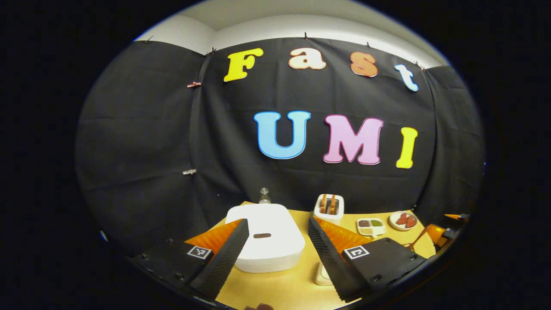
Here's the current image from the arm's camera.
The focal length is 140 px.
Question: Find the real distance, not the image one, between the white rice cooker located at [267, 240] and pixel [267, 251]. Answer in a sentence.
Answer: Measured in 3D, the distance from the white rice cooker located at [267, 240] to pixel [267, 251] is 4.4 centimetres.

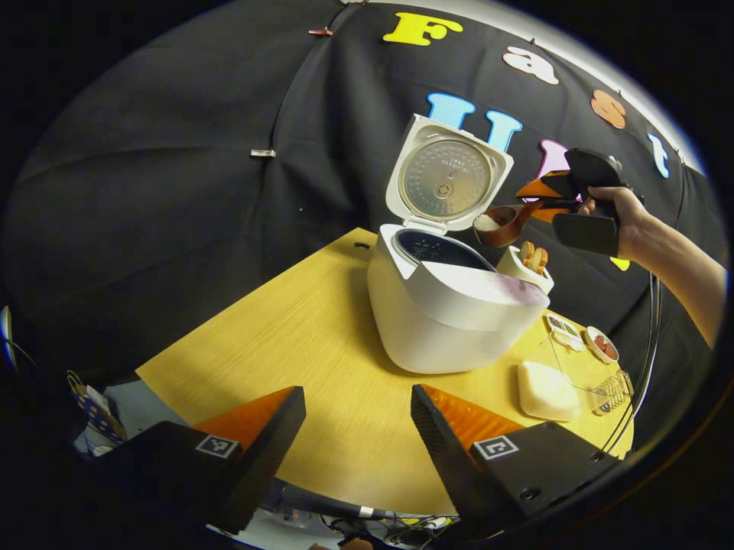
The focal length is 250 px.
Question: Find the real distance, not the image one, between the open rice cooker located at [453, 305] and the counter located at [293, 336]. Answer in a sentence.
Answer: Measured in 3D, the distance from the open rice cooker located at [453, 305] to the counter located at [293, 336] is 23.2 centimetres.

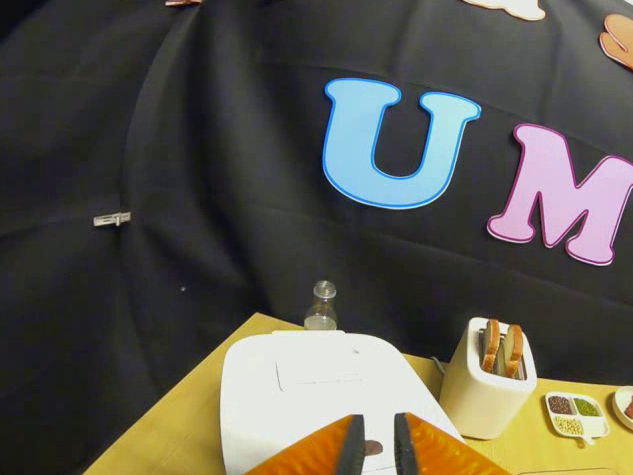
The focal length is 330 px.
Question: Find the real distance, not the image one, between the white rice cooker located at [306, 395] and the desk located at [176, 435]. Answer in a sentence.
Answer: Measured in 3D, the distance from the white rice cooker located at [306, 395] to the desk located at [176, 435] is 25.7 centimetres.

